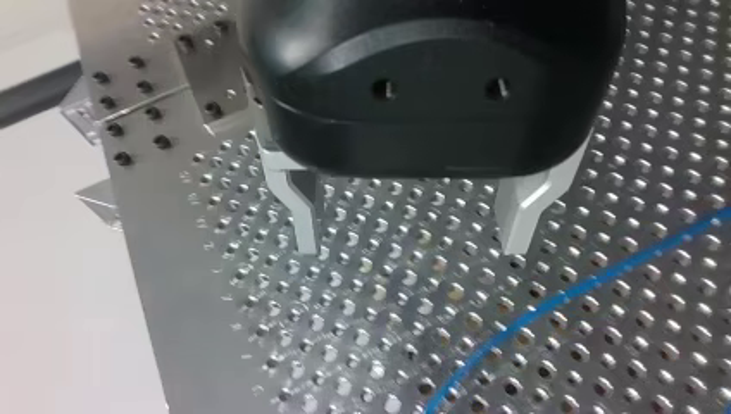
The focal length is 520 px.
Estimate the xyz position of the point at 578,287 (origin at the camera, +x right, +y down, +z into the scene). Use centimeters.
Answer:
(11.6, 3.6, 29.4)

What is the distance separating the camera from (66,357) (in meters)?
0.321

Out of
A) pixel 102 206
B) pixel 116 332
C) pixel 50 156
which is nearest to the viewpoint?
pixel 116 332

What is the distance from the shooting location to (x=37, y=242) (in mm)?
372

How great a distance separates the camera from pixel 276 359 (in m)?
0.296

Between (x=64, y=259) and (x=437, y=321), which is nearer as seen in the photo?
(x=437, y=321)

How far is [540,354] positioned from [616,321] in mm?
45

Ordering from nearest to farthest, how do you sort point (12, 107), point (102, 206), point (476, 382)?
point (476, 382)
point (102, 206)
point (12, 107)

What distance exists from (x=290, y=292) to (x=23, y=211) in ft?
0.756

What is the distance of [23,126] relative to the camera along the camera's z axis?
448 mm

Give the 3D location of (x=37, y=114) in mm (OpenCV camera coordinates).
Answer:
(-298, -97, 468)

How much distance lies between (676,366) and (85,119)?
17.91 inches

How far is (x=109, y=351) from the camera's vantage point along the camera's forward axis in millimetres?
318

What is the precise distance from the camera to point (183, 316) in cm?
31.4

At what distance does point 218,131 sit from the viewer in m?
0.377

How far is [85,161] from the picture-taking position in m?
0.412

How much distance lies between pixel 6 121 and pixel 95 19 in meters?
0.124

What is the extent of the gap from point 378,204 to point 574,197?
0.121m

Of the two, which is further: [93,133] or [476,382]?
[93,133]

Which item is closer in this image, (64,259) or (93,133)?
(64,259)

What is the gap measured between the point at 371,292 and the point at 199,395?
111 millimetres

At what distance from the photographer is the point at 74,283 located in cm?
34.8

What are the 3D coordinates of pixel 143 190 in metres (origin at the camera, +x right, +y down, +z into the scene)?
(-0.156, -0.022, 0.361)
